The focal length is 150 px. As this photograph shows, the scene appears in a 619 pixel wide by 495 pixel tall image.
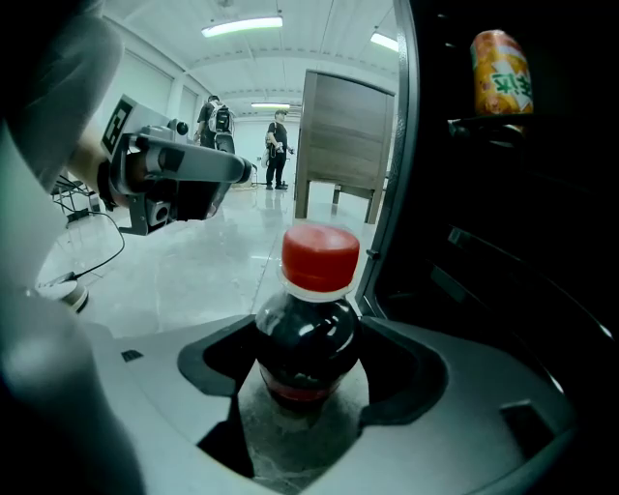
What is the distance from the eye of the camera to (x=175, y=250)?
1.073 feet

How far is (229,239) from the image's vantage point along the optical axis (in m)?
0.432

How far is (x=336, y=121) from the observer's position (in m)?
0.555

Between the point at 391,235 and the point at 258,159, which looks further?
the point at 258,159

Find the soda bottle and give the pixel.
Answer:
[308,325]

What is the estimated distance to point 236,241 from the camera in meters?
0.426

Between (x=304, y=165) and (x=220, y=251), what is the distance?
1.740ft

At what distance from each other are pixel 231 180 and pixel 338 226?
23.12 inches

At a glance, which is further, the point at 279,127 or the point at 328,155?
the point at 279,127

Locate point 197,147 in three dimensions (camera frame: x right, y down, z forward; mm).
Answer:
(-97, -85, 94)

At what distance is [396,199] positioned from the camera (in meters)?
0.138

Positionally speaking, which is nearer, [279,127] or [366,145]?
[366,145]

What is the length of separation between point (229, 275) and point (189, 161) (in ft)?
0.765

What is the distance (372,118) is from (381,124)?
0.055 m

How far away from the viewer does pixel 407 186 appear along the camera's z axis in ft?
0.412

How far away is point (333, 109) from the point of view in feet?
1.737

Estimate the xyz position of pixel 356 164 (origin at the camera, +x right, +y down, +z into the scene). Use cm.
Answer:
(23.8, -39.8, 65.4)

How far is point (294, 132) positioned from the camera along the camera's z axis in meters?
4.486
